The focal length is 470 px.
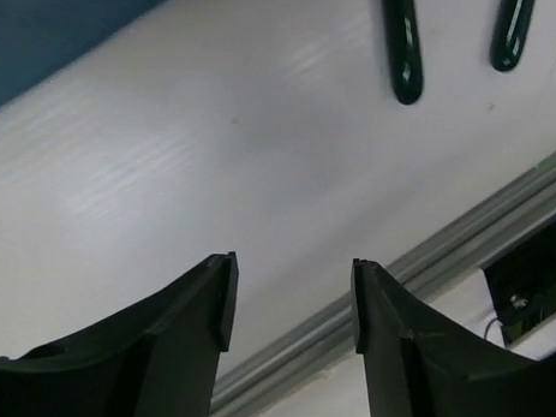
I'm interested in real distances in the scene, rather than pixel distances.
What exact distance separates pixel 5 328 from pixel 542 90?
0.302 meters

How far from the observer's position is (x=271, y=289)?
268mm

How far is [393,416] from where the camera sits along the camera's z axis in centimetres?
8.4

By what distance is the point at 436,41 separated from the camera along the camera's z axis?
218mm

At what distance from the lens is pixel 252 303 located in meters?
0.268

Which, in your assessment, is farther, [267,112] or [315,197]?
[315,197]

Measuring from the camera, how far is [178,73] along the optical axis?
0.622ft

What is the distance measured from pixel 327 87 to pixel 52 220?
13.2 centimetres

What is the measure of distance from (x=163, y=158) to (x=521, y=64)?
0.188 metres

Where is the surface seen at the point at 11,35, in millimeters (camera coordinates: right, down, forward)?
(-86, -56, 158)

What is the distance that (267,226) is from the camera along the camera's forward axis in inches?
9.58

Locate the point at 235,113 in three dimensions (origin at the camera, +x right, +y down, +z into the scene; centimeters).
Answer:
(-1.8, -4.1, 20.6)

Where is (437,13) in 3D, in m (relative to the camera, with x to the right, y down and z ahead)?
(0.073, -0.089, 0.211)

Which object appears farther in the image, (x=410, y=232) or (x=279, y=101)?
(x=410, y=232)

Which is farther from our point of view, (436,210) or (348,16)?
(436,210)

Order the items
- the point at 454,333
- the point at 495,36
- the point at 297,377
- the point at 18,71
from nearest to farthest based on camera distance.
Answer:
the point at 454,333 < the point at 18,71 < the point at 495,36 < the point at 297,377

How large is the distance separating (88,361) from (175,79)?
0.467ft

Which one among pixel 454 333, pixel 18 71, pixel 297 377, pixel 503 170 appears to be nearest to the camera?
pixel 454 333

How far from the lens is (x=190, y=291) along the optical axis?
0.372 ft

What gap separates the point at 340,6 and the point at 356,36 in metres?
0.015

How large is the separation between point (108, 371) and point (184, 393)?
40 millimetres

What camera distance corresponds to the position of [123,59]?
0.593ft

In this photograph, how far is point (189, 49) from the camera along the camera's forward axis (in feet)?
0.610
